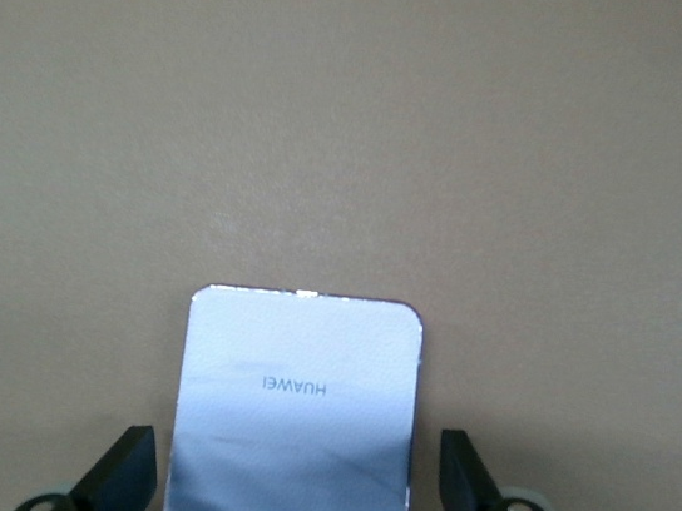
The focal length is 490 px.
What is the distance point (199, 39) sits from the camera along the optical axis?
0.19 m

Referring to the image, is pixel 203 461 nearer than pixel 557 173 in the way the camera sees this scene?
Yes

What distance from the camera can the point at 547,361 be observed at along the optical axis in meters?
0.17

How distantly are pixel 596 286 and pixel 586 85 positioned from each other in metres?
0.07

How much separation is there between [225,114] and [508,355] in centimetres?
13.4

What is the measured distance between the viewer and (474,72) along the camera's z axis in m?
0.18

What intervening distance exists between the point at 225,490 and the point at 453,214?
0.12 m

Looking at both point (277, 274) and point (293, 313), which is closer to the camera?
point (293, 313)

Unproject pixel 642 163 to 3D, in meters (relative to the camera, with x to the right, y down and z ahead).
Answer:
(0.109, -0.033, 0.177)

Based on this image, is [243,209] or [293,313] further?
[243,209]

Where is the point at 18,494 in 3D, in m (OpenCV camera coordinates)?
(-0.110, 0.081, 0.160)

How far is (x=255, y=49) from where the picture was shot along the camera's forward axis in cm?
18.6

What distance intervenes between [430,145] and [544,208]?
0.153 ft

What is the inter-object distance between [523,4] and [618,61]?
42 mm

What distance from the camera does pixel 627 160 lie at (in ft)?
0.58

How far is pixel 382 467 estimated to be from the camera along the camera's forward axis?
142 mm

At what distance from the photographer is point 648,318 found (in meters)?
0.17

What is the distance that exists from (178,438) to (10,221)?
4.12 inches

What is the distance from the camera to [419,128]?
0.590 feet

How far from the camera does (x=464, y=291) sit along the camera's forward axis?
170mm

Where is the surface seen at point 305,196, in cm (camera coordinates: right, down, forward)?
(-1.3, -2.2, 17.6)
